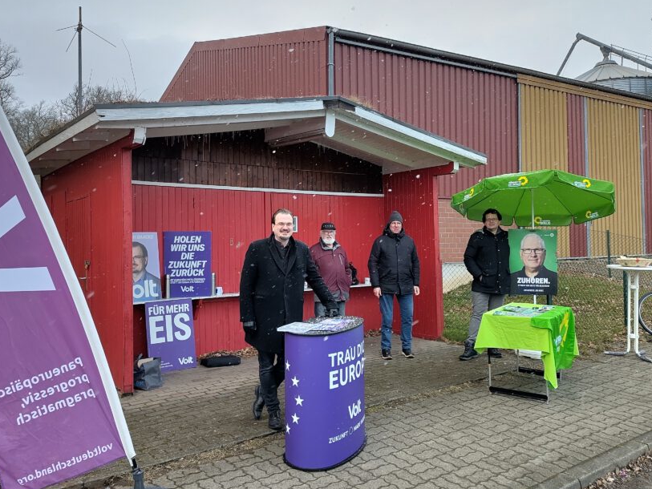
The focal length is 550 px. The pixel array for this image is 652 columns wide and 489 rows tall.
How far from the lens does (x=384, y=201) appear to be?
370 inches

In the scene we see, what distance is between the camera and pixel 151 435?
4533mm

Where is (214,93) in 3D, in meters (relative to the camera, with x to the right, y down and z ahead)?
(-3.49, -4.73, 16.79)

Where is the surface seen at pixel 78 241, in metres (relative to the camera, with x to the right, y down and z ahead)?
(-3.29, -0.04, 7.13)

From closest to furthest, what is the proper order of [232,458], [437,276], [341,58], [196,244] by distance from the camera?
[232,458], [196,244], [437,276], [341,58]

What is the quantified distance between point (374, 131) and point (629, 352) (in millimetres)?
4585

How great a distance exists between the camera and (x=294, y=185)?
8.37 meters

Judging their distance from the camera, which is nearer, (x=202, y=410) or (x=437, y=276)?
(x=202, y=410)

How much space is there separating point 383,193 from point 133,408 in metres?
5.60

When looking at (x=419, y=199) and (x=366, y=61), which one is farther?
(x=366, y=61)

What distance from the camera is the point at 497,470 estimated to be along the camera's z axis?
395cm

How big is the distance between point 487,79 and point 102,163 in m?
12.9

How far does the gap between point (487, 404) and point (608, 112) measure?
1711 cm

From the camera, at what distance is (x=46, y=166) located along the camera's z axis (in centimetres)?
781

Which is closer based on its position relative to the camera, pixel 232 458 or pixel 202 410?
pixel 232 458

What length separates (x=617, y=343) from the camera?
8434 millimetres

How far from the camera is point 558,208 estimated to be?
769cm

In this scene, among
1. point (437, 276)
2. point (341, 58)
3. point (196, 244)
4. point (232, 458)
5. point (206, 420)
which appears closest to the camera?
point (232, 458)

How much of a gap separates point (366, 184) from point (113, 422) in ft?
22.1

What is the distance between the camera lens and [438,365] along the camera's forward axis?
6996 mm

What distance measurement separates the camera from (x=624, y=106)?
1983cm

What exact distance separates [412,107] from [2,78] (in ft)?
71.9

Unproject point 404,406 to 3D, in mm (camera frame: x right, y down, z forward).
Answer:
(758, 1565, 5404)
